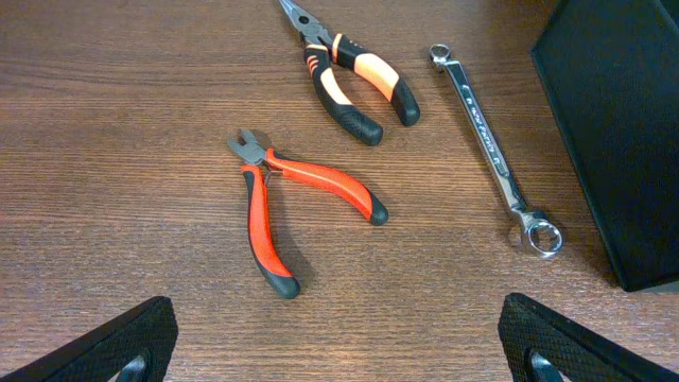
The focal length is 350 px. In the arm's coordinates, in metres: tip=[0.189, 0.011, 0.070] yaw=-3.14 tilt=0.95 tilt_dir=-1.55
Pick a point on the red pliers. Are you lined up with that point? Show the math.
Red pliers: at (316, 175)
Spot straight below the gripper: (340, 341)
Error right in the picture ≈ -0.015 m
Error up in the picture ≈ 0.088 m
Picture right, in the arm's axes = (cos(yaw), sin(yaw)) = (cos(-3.14), sin(-3.14)) = (-1.000, -0.002)
Picture up, in the arm's axes = (-sin(yaw), cos(yaw)) = (0.002, -1.000)
Move = error right × picture right + error up × picture up = -0.015 × (-1.000, -0.002) + 0.088 × (0.002, -1.000) = (0.015, -0.088) m
Target = tip + move = (0.189, 0.011) + (0.015, -0.088) = (0.204, -0.077) m
Length of the move = √(0.015² + (-0.088)²) = 0.089 m
Lined up (within 0.02 m)? 0.089 ≥ 0.02, so no
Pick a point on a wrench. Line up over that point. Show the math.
Wrench: at (538, 229)
Spot straight below the gripper: (340, 341)
Error right in the picture ≈ 0.111 m
Error up in the picture ≈ 0.059 m
Picture right, in the arm's axes = (cos(yaw), sin(yaw)) = (cos(-3.14), sin(-3.14)) = (-1.000, -0.002)
Picture up, in the arm's axes = (-sin(yaw), cos(yaw)) = (0.002, -1.000)
Move = error right × picture right + error up × picture up = 0.111 × (-1.000, -0.002) + 0.059 × (0.002, -1.000) = (-0.111, -0.059) m
Target = tip + move = (0.189, 0.011) + (-0.111, -0.059) = (0.078, -0.048) m
Length of the move = √((-0.111)² + (-0.059)²) = 0.126 m
Lined up before the move (within 0.02 m)? 0.126 ≥ 0.02, so no
